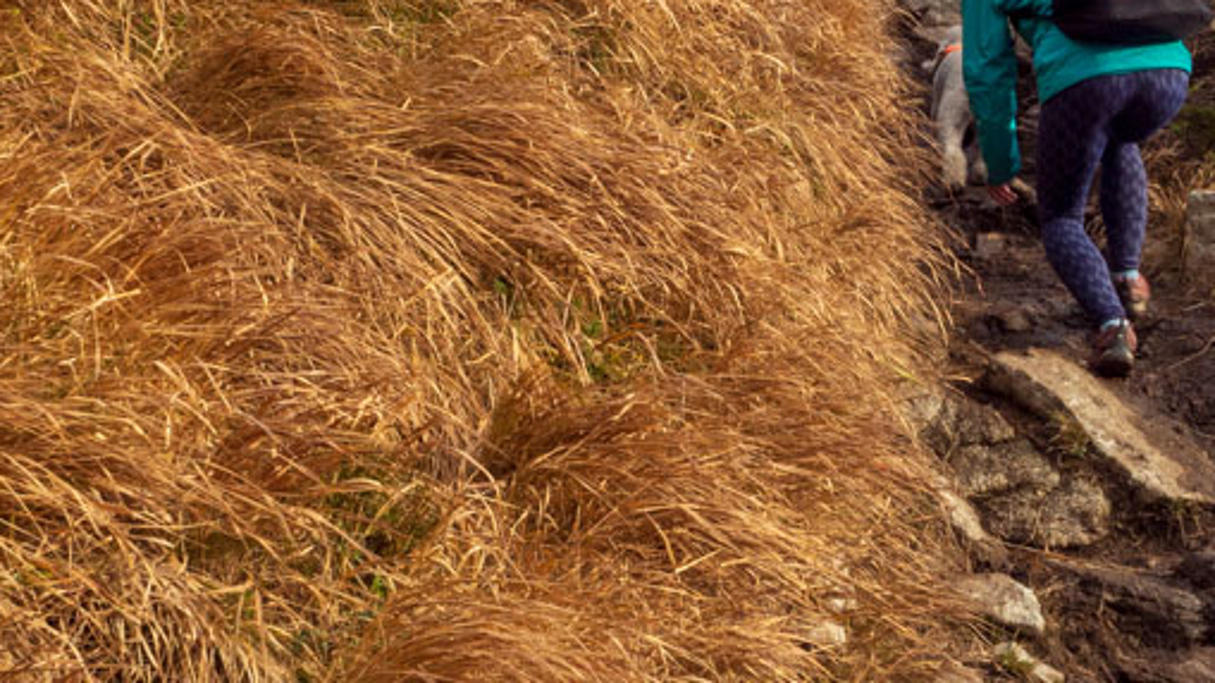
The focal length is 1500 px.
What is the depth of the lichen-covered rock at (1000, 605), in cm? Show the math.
Edge pixels: (957, 579), (1047, 626)
Physical span ≈ 28.6 cm
Span in pixels = √((1047 − 957)² + (626 − 579)²) = 102 px
Depth = focal length × physical span / span in pixels = 1500 × 28.6 / 102 = 420.6 cm
